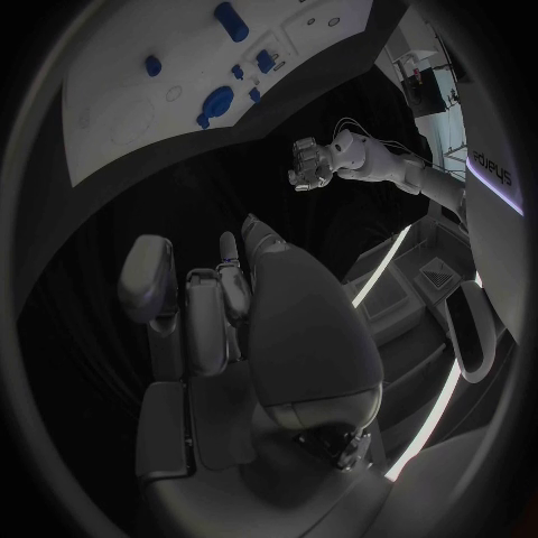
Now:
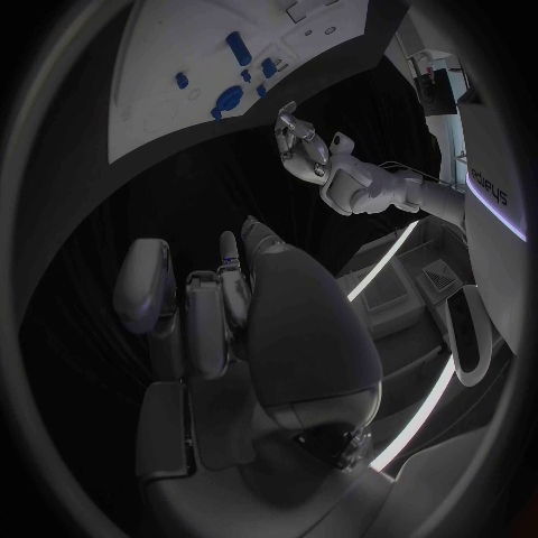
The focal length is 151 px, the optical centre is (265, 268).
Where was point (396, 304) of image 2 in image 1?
[396, 309]
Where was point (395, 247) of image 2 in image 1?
[391, 251]
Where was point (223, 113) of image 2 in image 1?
[211, 121]
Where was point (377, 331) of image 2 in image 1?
[378, 338]
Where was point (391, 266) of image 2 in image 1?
[389, 271]
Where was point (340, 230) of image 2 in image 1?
[338, 242]
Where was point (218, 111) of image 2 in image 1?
[204, 118]
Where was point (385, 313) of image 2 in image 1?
[386, 319]
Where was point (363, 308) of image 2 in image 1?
[364, 317]
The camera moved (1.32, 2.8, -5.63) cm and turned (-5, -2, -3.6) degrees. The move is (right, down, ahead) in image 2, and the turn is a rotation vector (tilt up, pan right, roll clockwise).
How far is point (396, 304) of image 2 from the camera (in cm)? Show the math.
Match in image 1: (396, 309)
Lens distortion: too large to triangulate
Depth ≈ 173.5 cm
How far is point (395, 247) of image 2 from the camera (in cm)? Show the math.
Match in image 1: (391, 251)
Lens distortion: too large to triangulate
Depth ≈ 151.0 cm
